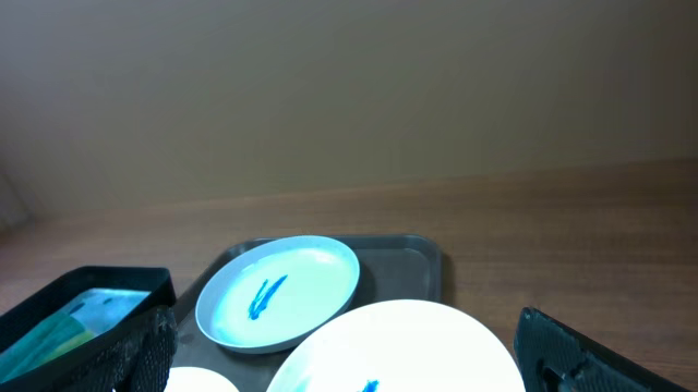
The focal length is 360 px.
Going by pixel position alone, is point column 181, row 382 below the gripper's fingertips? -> Yes.
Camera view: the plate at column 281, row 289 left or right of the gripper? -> Relative to my fingers, the plate at column 281, row 289 is on my left.
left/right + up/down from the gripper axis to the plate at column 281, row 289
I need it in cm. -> Aligning the claw with the plate at column 281, row 289 in the tool frame takes 7.6 cm left and 19.9 cm down.
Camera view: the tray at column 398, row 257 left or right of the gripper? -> Relative to my fingers, the tray at column 398, row 257 is on my right.
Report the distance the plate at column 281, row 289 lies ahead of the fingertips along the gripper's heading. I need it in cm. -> The axial distance from the jaws to the plate at column 281, row 289 is 25.6 cm.
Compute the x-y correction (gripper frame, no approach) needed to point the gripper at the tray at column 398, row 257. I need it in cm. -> The sideways and vertical offset from the gripper's axis to the tray at column 398, row 257 is 6.2 cm right and 17.5 cm down.
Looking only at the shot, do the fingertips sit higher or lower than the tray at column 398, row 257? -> In the shot, the fingertips appear lower than the tray at column 398, row 257.
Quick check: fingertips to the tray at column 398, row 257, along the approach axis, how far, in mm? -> Measured along the approach axis, the fingertips are short of the tray at column 398, row 257 by 286 mm.
